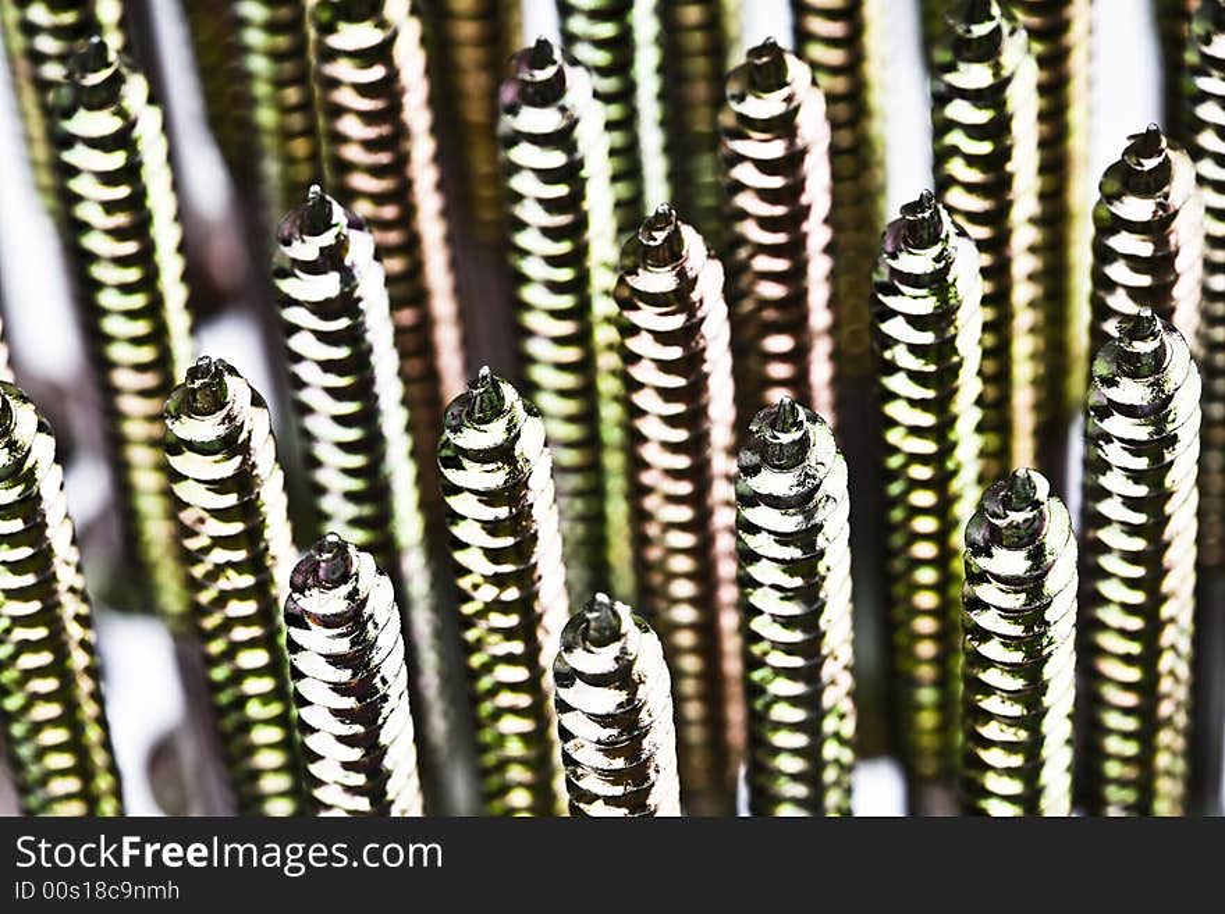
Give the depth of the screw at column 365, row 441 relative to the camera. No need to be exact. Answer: Around 0.19 m.
